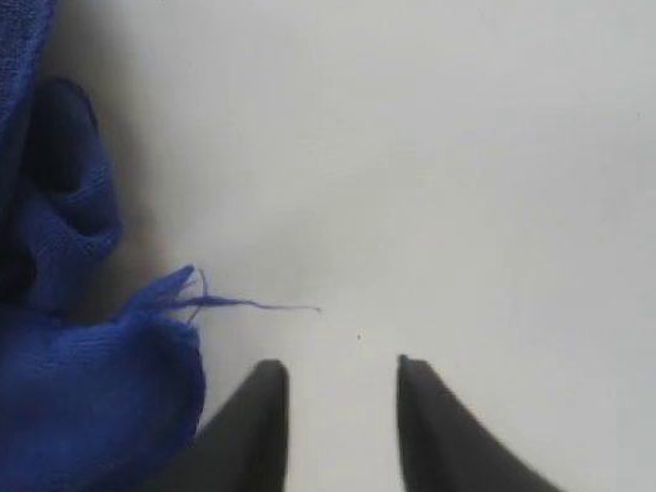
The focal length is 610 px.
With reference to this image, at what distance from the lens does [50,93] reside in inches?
6.53

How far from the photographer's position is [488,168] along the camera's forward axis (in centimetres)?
19.3

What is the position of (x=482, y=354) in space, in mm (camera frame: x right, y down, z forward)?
(47, 33, 190)

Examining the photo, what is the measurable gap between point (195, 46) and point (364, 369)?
0.370 ft

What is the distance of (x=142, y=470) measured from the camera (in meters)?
0.160

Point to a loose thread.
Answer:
(261, 303)

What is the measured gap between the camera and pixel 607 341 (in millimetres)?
191

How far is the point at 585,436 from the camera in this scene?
18.9 centimetres

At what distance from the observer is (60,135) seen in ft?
0.540

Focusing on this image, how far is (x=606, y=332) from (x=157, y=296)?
0.137 meters

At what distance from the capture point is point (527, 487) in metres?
0.074

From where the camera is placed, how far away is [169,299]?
0.605 feet

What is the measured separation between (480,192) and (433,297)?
0.119 feet

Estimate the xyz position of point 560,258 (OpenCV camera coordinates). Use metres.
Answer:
(0.072, 0.004, 0.193)

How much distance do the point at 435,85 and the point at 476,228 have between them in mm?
47
